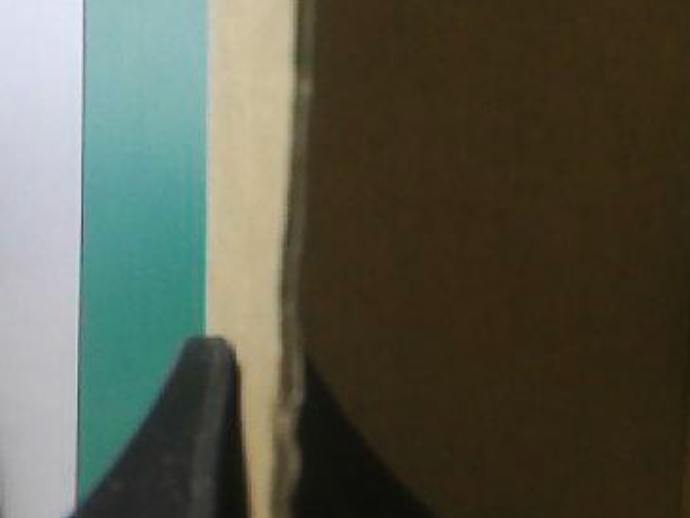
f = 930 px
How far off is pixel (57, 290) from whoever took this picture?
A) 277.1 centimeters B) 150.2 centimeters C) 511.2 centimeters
B
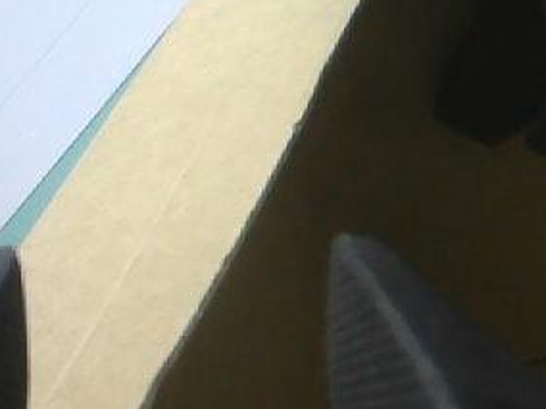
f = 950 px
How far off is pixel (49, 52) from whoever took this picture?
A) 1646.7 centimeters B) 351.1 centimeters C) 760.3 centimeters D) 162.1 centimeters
D
